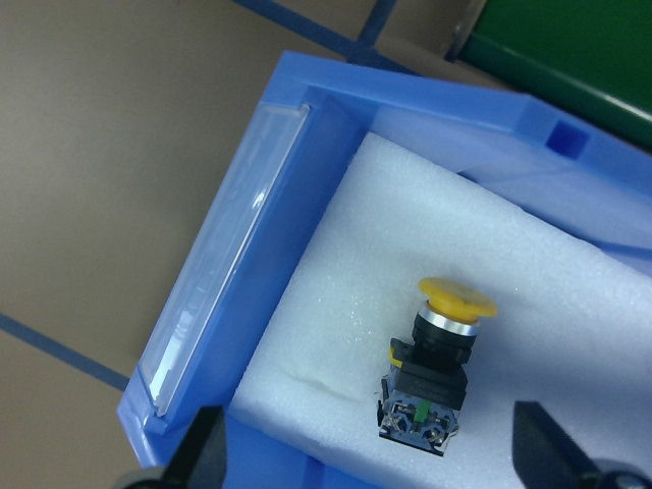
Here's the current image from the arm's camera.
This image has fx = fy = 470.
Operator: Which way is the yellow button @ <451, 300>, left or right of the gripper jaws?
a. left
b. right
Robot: b
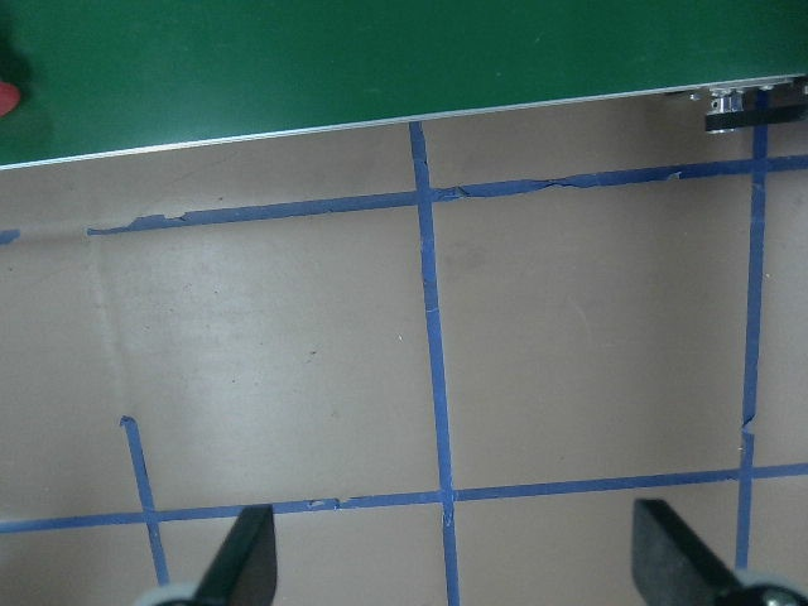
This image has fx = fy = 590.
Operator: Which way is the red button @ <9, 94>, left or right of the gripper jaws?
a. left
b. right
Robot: a
